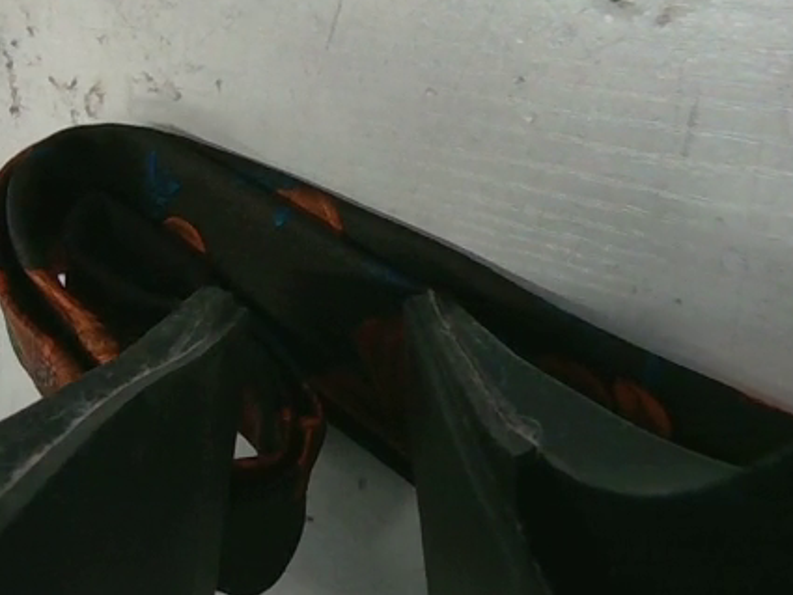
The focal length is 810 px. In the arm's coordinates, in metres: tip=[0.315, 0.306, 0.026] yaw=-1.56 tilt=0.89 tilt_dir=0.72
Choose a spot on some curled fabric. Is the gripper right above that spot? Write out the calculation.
Curled fabric: at (131, 217)
Where the gripper would land: (347, 293)
Error right in the picture ≈ -0.062 m
Error up in the picture ≈ 0.006 m
Picture right, in the arm's axes = (cos(yaw), sin(yaw)) = (cos(-1.56), sin(-1.56)) = (0.011, -1.000)
Picture up, in the arm's axes = (-sin(yaw), cos(yaw)) = (1.000, 0.011)
Move = error right × picture right + error up × picture up = -0.062 × (0.011, -1.000) + 0.006 × (1.000, 0.011) = (0.005, 0.062) m
Target = tip + move = (0.315, 0.306) + (0.005, 0.062) = (0.320, 0.368) m
Distance to move = √(0.005² + 0.062²) = 0.062 m
Lined up (within 0.02 m)? 0.062 ≥ 0.02, so no
